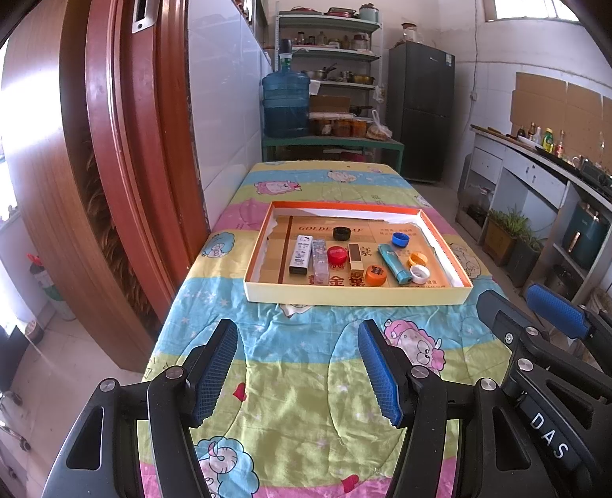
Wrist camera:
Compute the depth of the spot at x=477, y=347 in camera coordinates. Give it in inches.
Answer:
around 9.0 in
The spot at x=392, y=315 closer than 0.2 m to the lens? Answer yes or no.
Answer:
no
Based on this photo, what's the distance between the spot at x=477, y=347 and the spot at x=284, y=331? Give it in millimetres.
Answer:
around 238 mm
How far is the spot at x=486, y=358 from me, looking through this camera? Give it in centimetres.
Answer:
around 21.3 cm
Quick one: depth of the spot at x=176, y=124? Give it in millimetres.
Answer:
around 281 mm
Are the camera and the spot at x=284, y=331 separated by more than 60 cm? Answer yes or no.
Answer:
no
